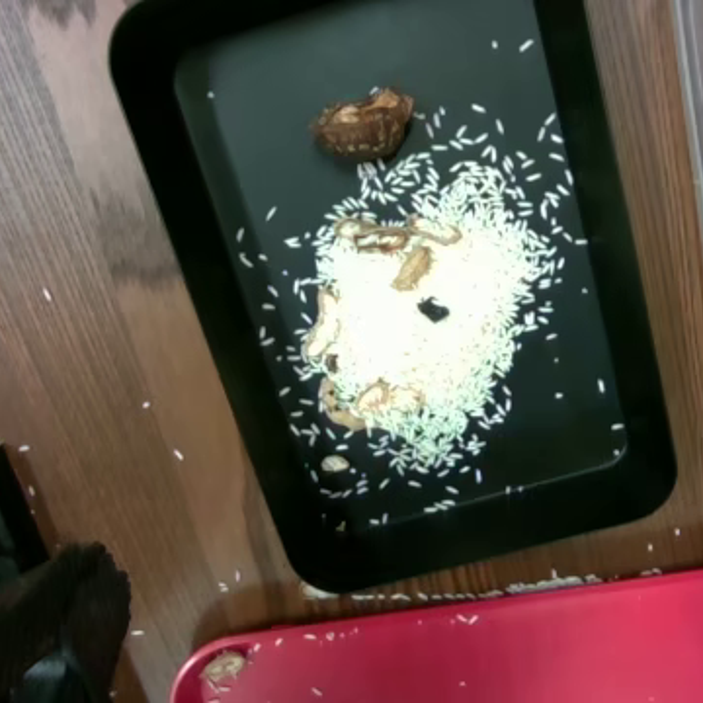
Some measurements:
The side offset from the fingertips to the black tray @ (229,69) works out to 8.9 cm left.
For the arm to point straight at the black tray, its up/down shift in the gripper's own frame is 6.2 cm up.
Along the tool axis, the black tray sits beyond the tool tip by 23.9 cm.
